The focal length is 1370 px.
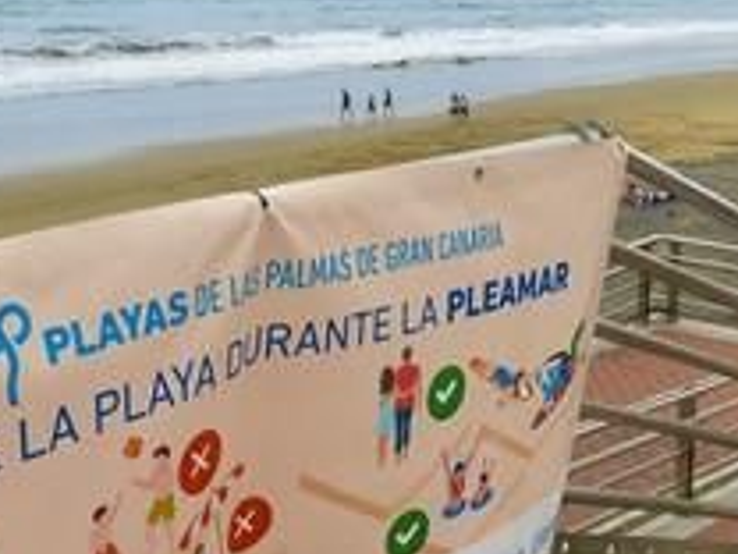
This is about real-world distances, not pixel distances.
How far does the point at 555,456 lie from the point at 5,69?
42953mm

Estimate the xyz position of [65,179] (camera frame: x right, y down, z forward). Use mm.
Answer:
(-5236, -1657, 24916)

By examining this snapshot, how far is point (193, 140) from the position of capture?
30.3 meters

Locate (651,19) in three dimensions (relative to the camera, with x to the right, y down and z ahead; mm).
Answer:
(16597, -14996, 80211)

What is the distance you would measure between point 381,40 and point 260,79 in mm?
15632

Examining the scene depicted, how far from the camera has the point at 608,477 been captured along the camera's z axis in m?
7.49

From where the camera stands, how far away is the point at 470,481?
10.7 ft

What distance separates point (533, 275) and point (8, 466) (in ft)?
4.71

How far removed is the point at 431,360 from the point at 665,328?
7.73 meters

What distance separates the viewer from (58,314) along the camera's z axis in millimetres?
2199

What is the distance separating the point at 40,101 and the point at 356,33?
2671cm

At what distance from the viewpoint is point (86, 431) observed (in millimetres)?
2291

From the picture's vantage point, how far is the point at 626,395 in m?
9.24

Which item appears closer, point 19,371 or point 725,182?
point 19,371

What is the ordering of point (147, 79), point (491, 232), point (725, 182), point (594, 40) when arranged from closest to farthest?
point (491, 232) → point (725, 182) → point (147, 79) → point (594, 40)

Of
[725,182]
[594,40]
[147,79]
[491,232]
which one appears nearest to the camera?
[491,232]

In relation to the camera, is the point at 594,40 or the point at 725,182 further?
the point at 594,40

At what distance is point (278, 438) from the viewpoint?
2.73 m

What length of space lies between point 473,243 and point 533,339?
0.40 meters

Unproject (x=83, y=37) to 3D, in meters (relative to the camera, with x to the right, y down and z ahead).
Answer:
(-10.96, -9.22, 55.96)

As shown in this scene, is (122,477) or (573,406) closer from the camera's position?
(122,477)

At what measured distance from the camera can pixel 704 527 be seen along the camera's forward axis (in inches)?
255

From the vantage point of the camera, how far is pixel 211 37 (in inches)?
2295
